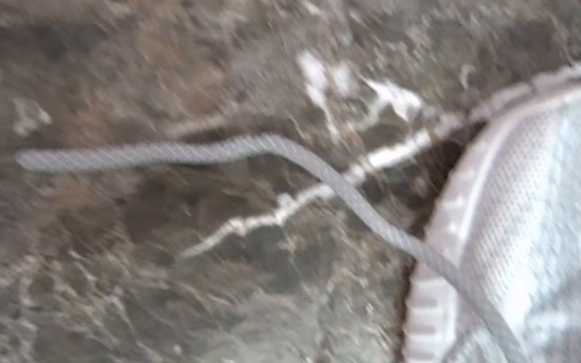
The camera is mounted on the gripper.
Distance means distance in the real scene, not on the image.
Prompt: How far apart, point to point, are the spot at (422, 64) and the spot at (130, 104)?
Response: 9.4 cm

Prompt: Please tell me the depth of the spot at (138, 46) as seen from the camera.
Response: 14.8 cm

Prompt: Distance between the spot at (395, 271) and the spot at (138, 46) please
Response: 10.6 cm

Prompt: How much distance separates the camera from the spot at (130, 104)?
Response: 14.9 cm

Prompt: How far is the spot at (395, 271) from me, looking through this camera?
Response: 16.3 cm

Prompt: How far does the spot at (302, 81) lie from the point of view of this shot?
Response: 15.5 cm

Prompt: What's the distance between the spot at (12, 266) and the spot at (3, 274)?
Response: 0.3 cm

